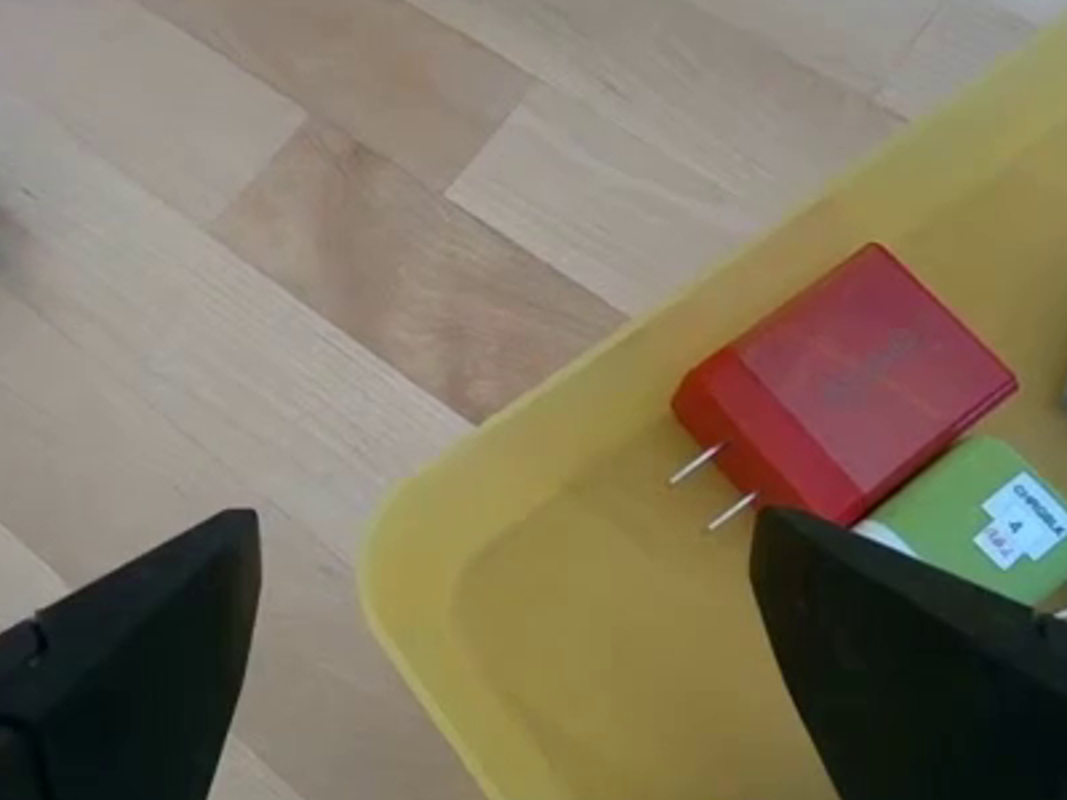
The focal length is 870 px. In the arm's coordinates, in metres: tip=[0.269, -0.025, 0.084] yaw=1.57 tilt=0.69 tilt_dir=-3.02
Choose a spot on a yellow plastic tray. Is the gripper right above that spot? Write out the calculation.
Yellow plastic tray: pixel (556, 598)
Spot straight below the gripper: (531, 614)
Offset right in the picture ≈ 0.006 m
Offset up in the picture ≈ 0.003 m
Picture right, in the arm's axes = (cos(yaw), sin(yaw)) = (cos(1.57), sin(1.57)) = (0.001, 1.000)
Picture up, in the arm's axes = (-sin(yaw), cos(yaw)) = (-1.000, 0.001)
Move = offset right × picture right + offset up × picture up = 0.006 × (0.001, 1.000) + 0.003 × (-1.000, 0.001) = (-0.003, 0.006) m
New position = tip + move = (0.269, -0.025) + (-0.003, 0.006) = (0.266, -0.019) m
Length of the move = √((-0.003)² + 0.006²) = 0.007 m
Lined up (within 0.02 m)? 0.007 < 0.02, so yes
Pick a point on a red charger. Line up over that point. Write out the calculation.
Red charger: pixel (828, 404)
Spot straight below the gripper: (531, 614)
Offset right in the picture ≈ 0.065 m
Offset up in the picture ≈ 0.040 m
Picture right, in the arm's axes = (cos(yaw), sin(yaw)) = (cos(1.57), sin(1.57)) = (0.001, 1.000)
Picture up, in the arm's axes = (-sin(yaw), cos(yaw)) = (-1.000, 0.001)
Move = offset right × picture right + offset up × picture up = 0.065 × (0.001, 1.000) + 0.040 × (-1.000, 0.001) = (-0.040, 0.065) m
New position = tip + move = (0.269, -0.025) + (-0.040, 0.065) = (0.229, 0.040) m
Length of the move = √((-0.040)² + 0.065²) = 0.076 m
Lined up already (within 0.02 m)? 0.076 ≥ 0.02, so no
